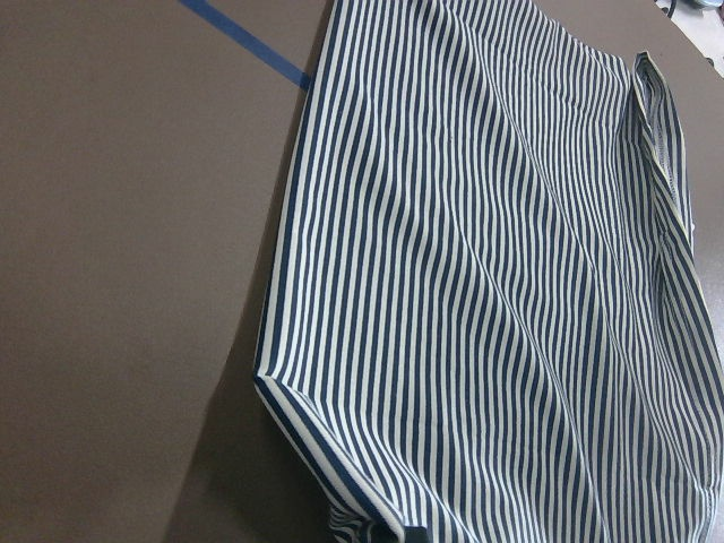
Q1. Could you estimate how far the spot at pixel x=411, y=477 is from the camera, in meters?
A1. Close to 0.226 m.

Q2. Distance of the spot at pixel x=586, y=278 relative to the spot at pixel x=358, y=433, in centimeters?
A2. 19.7 cm or so.

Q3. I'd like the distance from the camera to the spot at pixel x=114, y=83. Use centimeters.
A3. Roughly 21.5 cm.

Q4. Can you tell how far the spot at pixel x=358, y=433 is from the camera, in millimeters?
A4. Maybe 222 mm.

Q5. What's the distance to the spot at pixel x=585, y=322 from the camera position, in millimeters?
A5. It's about 325 mm away.

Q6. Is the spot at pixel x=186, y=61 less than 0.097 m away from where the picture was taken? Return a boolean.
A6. False

